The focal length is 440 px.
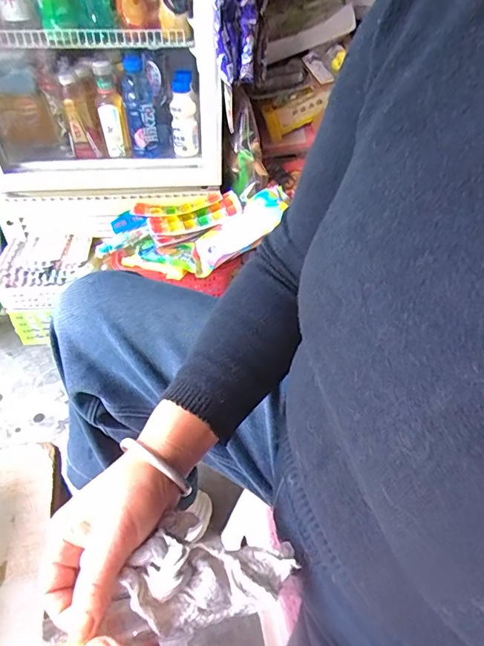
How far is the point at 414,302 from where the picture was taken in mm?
183

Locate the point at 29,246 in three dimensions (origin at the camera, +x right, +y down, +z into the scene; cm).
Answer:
(-48.7, -17.4, 101.7)

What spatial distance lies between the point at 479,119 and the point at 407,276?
0.211 feet

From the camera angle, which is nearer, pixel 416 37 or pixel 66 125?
pixel 416 37

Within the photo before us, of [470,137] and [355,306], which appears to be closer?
[470,137]

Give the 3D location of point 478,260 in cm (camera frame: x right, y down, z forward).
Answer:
(8.7, -2.3, 16.3)

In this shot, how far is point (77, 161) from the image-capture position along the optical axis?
100.5 cm

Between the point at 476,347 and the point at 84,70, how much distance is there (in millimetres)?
1075

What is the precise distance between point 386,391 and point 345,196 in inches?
4.30

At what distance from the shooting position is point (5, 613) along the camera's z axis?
12.37 inches

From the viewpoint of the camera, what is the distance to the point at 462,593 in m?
0.152

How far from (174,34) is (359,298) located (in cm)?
89.6

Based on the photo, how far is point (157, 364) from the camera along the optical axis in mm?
460

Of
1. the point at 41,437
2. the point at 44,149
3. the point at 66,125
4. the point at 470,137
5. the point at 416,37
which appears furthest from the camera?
the point at 44,149

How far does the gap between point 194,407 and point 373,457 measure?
16.8cm

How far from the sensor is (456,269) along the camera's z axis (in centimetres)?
16.9

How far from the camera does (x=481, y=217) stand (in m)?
0.165

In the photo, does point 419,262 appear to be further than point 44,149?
No

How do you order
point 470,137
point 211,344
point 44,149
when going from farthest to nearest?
point 44,149, point 211,344, point 470,137

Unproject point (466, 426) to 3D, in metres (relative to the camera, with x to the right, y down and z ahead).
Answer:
(0.078, 0.036, 0.155)

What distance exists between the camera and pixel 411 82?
0.202 metres

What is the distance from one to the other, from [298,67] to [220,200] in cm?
38.0

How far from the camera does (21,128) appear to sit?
100.0 cm
